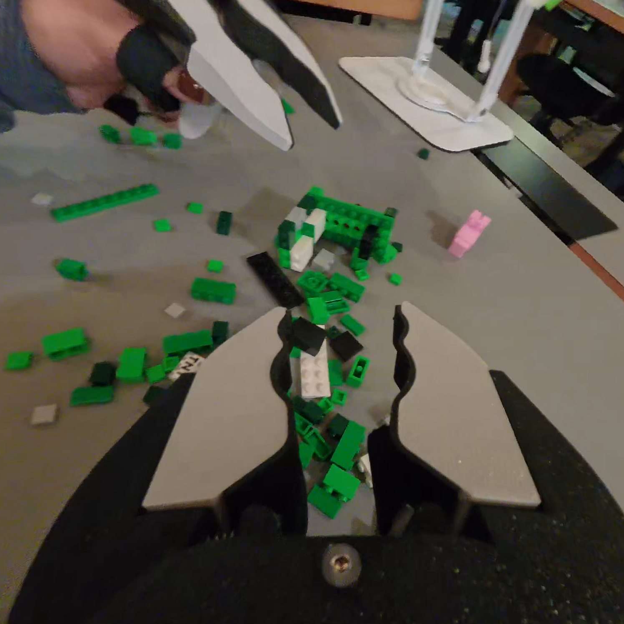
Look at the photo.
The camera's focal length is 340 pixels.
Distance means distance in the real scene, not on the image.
From the spot at pixel (298, 570) to the spot at pixel (167, 340) it is 16.1 cm.
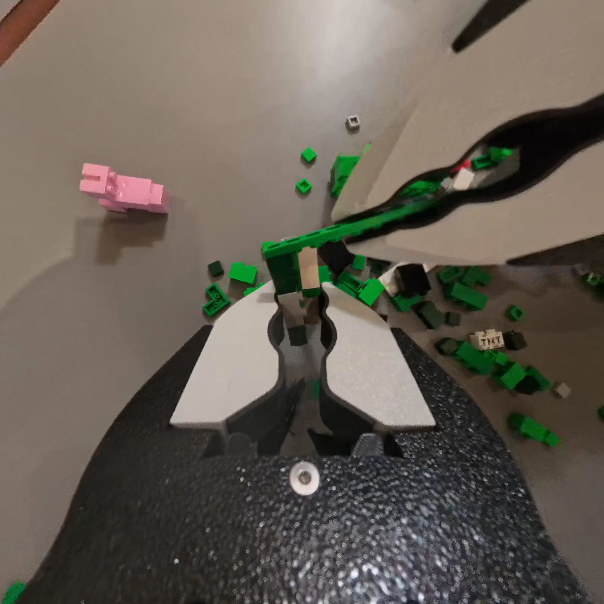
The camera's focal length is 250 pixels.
From the spot at pixel (143, 126) to the spot at pixel (212, 507) it is 21.9 cm.
